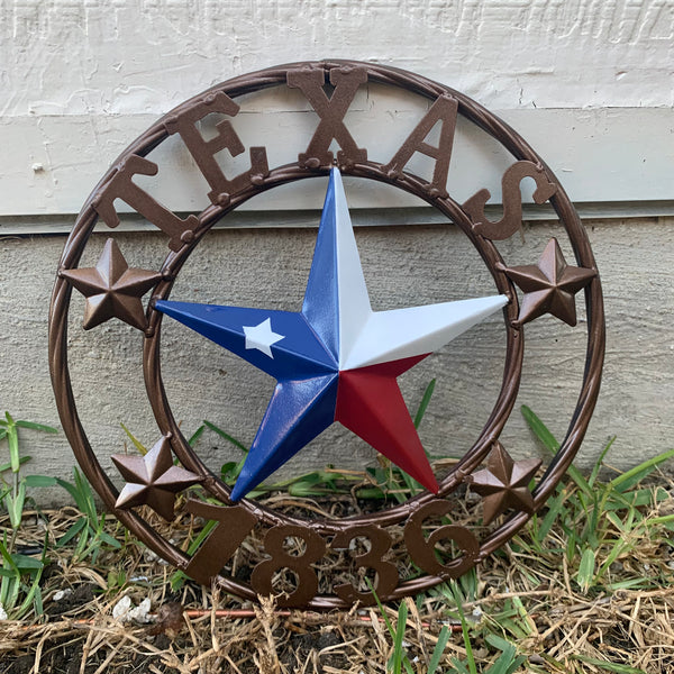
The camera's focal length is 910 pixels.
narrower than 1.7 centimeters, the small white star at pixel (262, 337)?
no
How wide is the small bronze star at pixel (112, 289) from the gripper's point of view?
9.6 centimeters
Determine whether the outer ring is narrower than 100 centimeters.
yes
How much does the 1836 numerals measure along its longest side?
31.4 centimeters
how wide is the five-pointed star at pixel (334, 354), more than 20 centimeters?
yes
